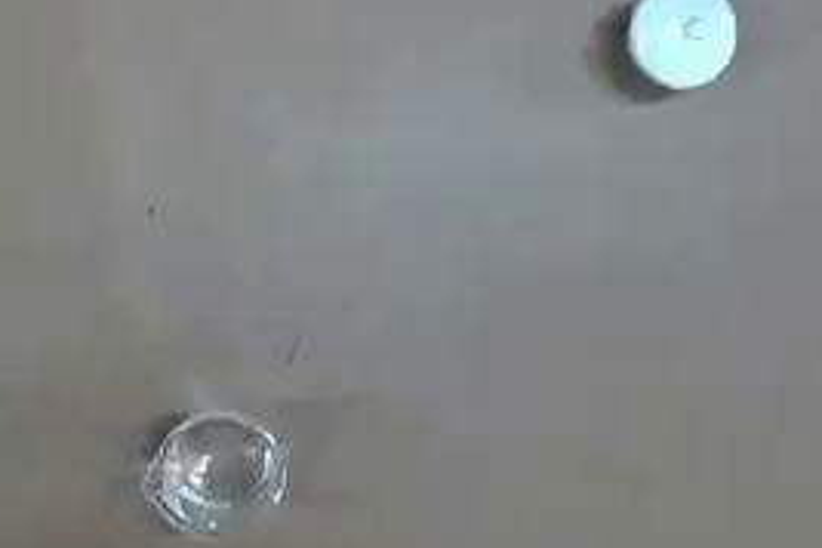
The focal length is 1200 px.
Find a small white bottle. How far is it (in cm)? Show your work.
Location: (681, 35)
Edges: (626, 35), (737, 35)
Size in pixels = 737 − 626 = 111 px
Actual size ≈ 5.4 cm
Distance = focal length × actual size ÷ size in pixels = 1200 × 5.4 ÷ 111 = 58.4 cm
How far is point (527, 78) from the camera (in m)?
0.599
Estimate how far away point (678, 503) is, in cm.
60.7
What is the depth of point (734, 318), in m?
0.604
